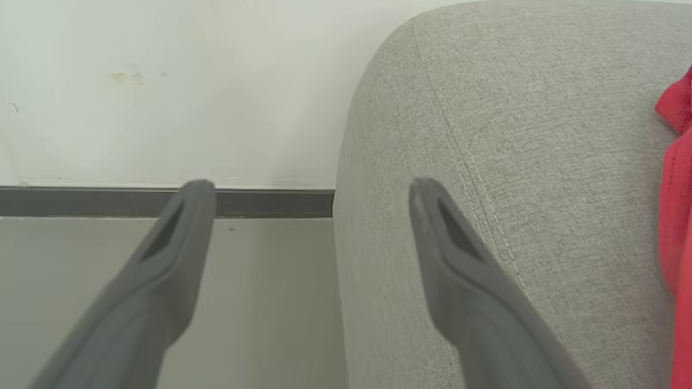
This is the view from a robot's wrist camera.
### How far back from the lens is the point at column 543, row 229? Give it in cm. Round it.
About 21 cm from the camera.

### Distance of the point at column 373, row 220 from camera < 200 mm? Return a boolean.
False

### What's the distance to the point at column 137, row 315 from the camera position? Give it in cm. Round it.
Close to 7 cm.

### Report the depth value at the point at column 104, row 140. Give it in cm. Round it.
Looks like 57 cm.

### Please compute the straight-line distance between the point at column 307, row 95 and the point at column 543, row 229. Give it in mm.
377 mm

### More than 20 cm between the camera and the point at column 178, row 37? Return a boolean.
True

